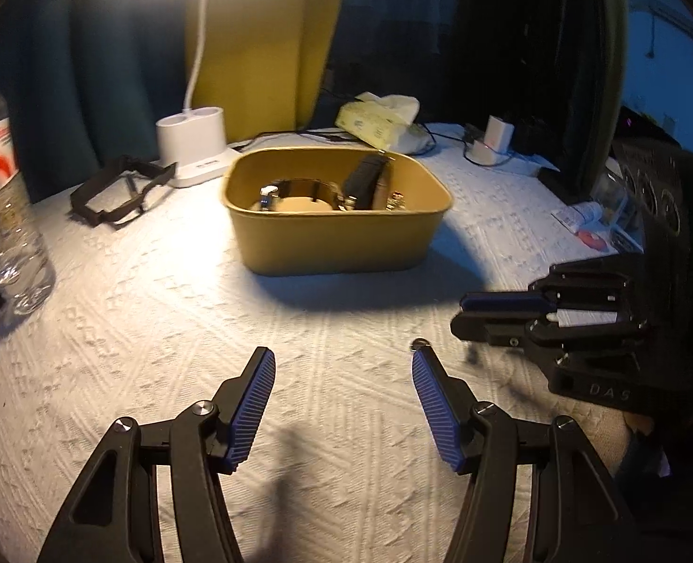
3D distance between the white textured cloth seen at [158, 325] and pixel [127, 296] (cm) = 4.1
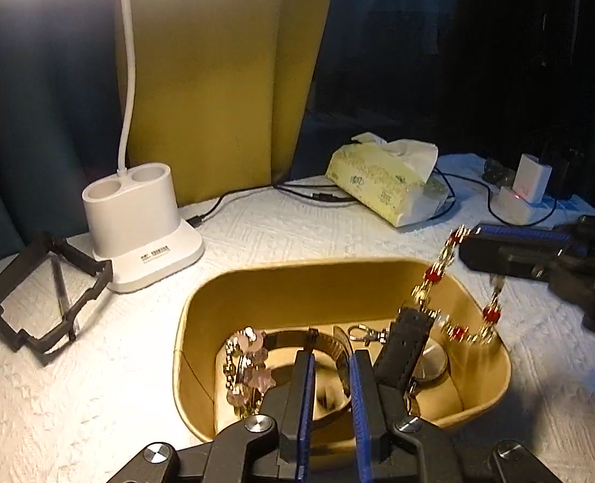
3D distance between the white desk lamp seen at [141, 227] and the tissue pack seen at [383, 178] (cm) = 24.0
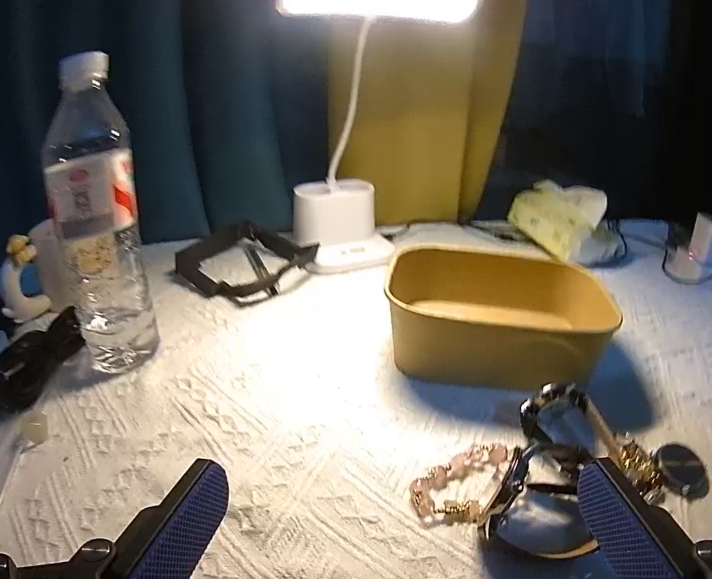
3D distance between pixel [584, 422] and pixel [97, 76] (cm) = 38.7
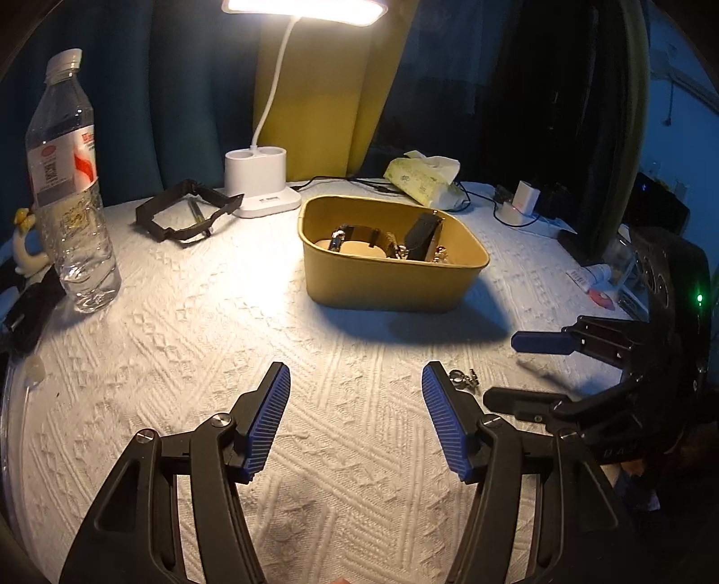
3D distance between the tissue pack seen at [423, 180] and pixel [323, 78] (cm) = 22.4
